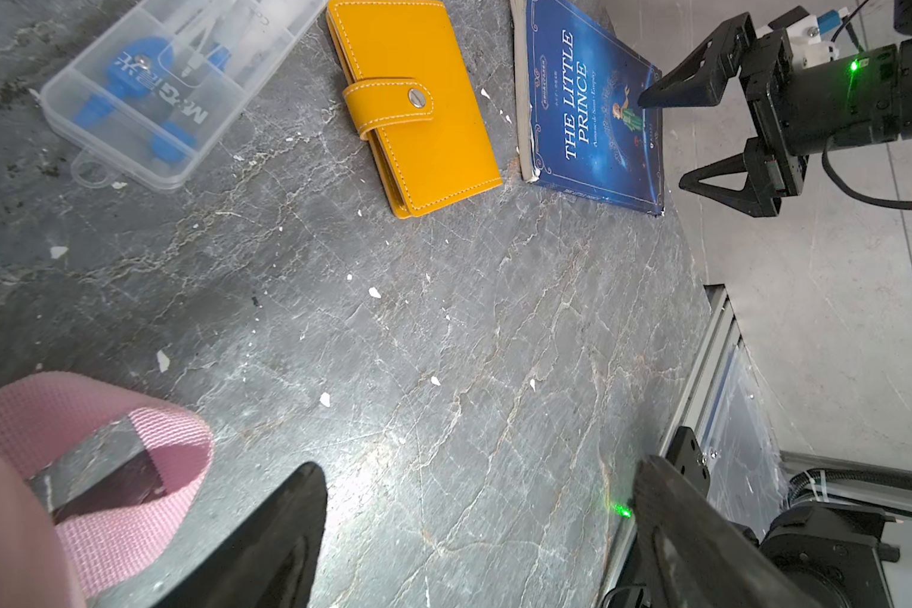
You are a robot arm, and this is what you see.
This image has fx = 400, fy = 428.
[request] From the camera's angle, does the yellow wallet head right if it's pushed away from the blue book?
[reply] no
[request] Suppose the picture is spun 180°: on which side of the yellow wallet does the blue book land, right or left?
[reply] left
